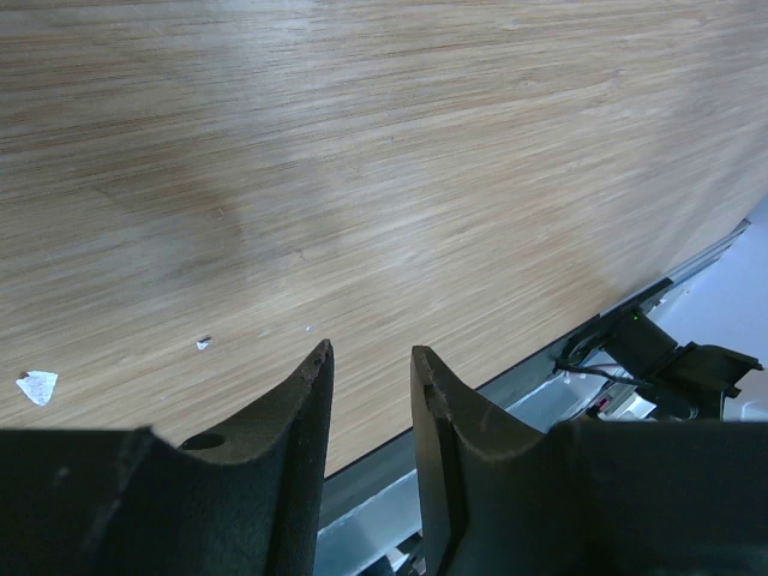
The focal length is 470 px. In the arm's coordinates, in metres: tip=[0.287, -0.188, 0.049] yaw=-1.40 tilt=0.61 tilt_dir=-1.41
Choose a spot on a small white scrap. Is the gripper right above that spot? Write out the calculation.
Small white scrap: at (36, 384)
Where the gripper would land: (312, 271)
Offset right in the picture ≈ -0.088 m
Offset up in the picture ≈ 0.006 m (measured in the arm's xy plane; from this camera angle, the point appears below the landing spot)
Picture right, in the arm's axes = (cos(yaw), sin(yaw)) = (cos(-1.40), sin(-1.40)) = (0.170, -0.985)
Picture up, in the arm's axes = (-sin(yaw), cos(yaw)) = (0.985, 0.170)
Move = offset right × picture right + offset up × picture up = -0.088 × (0.170, -0.985) + 0.006 × (0.985, 0.170) = (-0.009, 0.088) m
Target = tip + move = (0.287, -0.188) + (-0.009, 0.088) = (0.278, -0.100) m
Distance to move = √((-0.009)² + 0.088²) = 0.088 m
Lined up (within 0.02 m)? 0.088 ≥ 0.02, so no
